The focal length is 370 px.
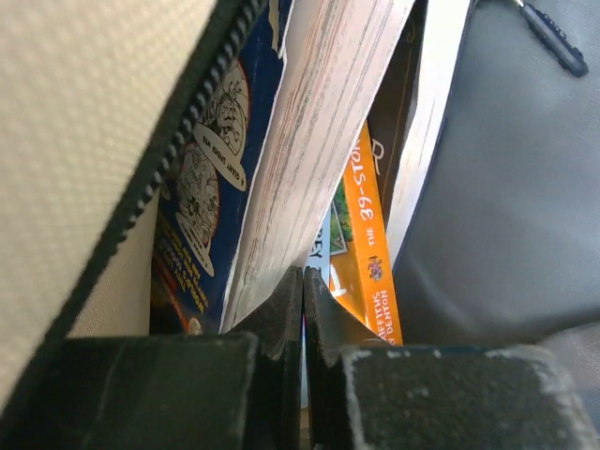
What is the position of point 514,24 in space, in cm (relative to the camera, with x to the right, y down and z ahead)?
(7.5, -7.5, 13.2)

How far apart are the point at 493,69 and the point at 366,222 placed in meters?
0.077

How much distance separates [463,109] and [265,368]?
145mm

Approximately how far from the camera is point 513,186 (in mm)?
143

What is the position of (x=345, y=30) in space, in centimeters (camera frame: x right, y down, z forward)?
(1.0, -5.5, 10.0)

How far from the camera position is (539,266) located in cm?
14.0

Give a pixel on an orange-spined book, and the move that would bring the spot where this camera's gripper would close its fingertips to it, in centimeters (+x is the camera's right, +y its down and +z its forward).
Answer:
(370,234), offset (2.9, -1.6, 1.4)

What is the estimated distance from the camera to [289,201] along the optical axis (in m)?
0.125

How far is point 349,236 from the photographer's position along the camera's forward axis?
15.9 centimetres

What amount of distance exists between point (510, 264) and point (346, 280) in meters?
0.067

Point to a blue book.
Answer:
(202,187)

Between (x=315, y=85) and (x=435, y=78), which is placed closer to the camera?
(x=315, y=85)

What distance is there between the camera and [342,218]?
0.158 m

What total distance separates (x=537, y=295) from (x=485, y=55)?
95 mm

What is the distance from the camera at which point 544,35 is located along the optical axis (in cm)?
12.8

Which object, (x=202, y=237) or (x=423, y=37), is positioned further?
(x=202, y=237)

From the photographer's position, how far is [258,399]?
3.9 centimetres

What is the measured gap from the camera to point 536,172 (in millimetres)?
136
